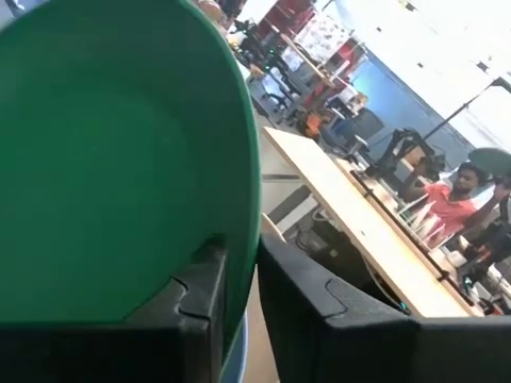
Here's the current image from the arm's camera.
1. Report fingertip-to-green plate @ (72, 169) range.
108 mm
